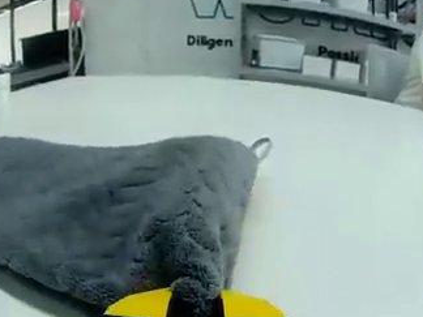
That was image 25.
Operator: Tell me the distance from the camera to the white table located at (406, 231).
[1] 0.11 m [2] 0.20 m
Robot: [2]
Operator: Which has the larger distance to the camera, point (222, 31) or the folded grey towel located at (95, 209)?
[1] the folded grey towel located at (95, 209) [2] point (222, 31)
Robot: [2]
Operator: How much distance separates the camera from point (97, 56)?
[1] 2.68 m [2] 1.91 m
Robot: [1]
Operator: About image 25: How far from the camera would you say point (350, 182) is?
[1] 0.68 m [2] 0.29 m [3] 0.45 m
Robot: [2]
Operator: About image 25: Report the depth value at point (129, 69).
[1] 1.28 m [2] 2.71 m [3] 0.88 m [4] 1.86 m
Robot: [2]
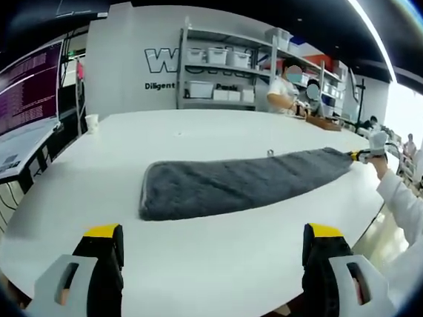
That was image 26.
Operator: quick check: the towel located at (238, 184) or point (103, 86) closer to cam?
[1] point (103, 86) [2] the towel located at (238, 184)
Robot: [2]
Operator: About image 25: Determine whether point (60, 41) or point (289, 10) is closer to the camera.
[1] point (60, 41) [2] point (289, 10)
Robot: [2]
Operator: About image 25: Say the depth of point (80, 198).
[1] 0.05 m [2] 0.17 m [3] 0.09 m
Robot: [2]
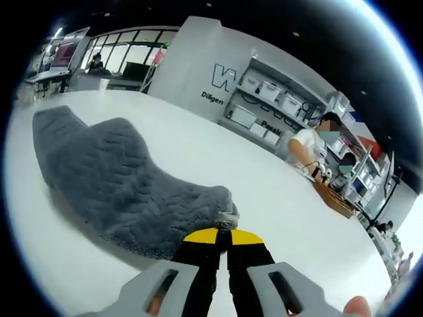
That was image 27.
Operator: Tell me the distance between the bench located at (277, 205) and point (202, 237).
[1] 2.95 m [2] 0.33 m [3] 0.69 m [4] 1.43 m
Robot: [2]
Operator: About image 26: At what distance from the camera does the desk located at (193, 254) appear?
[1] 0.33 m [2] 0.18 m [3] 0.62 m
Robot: [2]
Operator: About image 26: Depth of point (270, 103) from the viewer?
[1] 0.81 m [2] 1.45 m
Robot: [2]
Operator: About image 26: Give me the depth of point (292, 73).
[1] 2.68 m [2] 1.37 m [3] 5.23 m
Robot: [2]
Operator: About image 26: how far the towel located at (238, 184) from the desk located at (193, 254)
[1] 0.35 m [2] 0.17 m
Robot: [2]
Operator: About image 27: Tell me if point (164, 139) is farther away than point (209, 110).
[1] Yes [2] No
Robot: [2]
